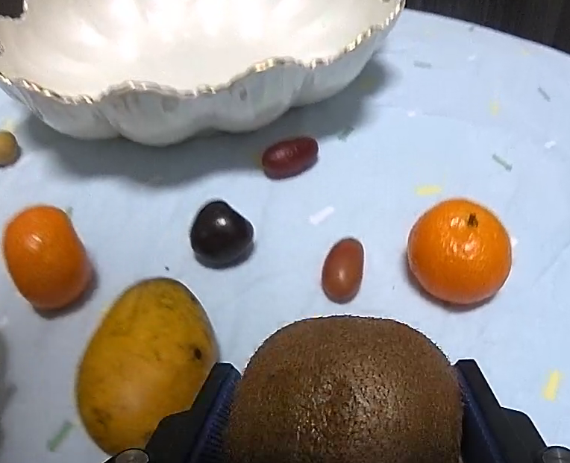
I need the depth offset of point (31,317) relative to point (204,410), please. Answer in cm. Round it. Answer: approximately 10 cm
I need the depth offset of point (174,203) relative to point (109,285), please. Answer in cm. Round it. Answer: approximately 3 cm
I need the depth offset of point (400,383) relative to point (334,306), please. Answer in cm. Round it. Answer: approximately -11 cm
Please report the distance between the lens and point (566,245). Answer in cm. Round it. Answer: approximately 21 cm
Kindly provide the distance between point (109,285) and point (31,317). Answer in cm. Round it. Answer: approximately 4 cm
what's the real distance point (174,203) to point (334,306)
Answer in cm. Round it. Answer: approximately 10 cm
